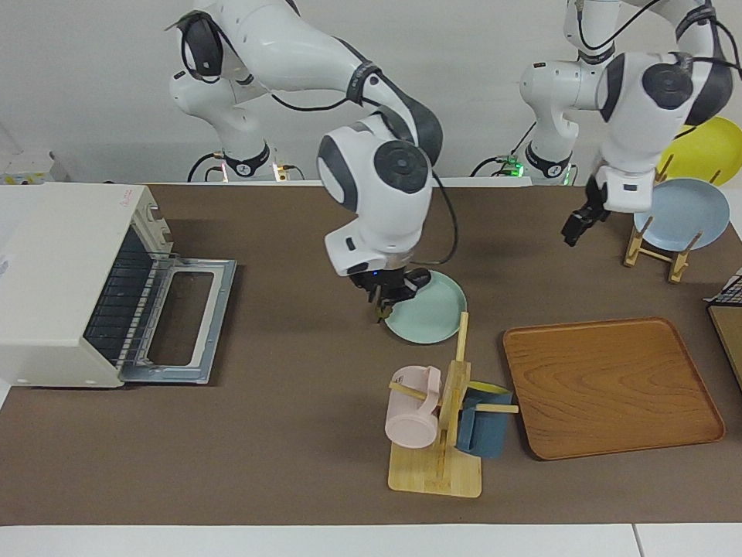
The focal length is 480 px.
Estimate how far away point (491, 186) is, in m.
1.252
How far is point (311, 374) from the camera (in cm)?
93.9
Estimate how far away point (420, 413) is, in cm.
67.8
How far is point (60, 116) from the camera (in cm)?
173.8
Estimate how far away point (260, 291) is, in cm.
104.7
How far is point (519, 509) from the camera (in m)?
0.795
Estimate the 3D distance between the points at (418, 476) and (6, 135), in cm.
196.8
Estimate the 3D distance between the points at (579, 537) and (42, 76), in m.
2.041
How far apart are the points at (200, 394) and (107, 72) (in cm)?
130.3
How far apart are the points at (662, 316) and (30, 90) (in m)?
2.074
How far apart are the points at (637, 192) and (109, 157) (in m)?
1.930
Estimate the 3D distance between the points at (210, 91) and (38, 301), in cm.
57.1
